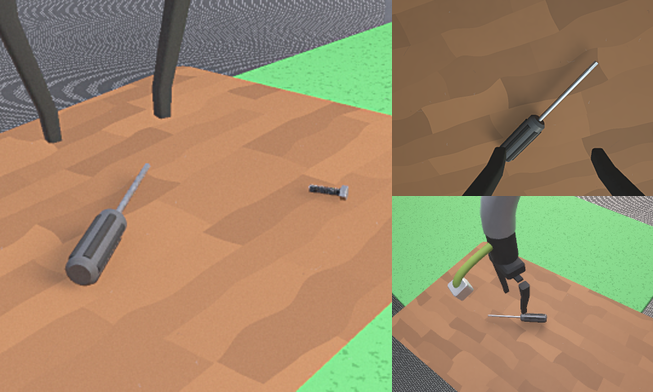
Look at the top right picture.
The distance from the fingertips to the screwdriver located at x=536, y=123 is 5.7 centimetres.
